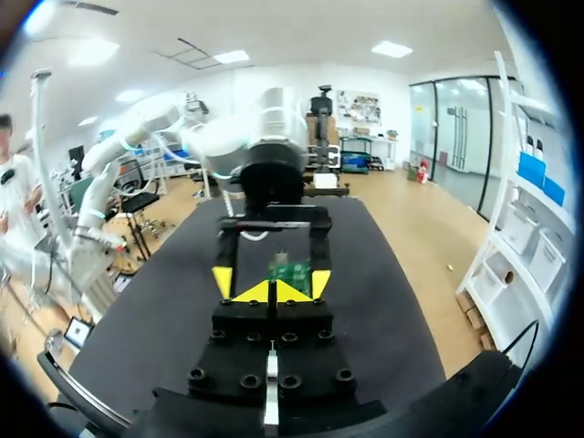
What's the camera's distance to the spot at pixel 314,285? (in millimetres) 184 millimetres
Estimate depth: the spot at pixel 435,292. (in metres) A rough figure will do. 0.99 metres
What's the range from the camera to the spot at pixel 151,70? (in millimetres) 2488 millimetres
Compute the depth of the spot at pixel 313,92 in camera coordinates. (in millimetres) 3338 millimetres
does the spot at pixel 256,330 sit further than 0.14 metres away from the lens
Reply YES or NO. NO
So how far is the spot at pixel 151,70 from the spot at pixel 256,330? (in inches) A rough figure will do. 185 inches
